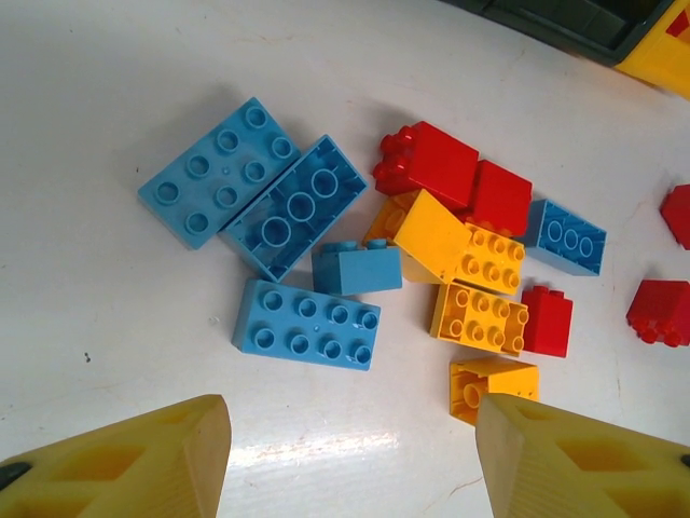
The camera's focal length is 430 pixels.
In this photo, of the flat blue brick at pixel (308, 324) and the yellow-orange brick at pixel (492, 383), the more distant one is the yellow-orange brick.
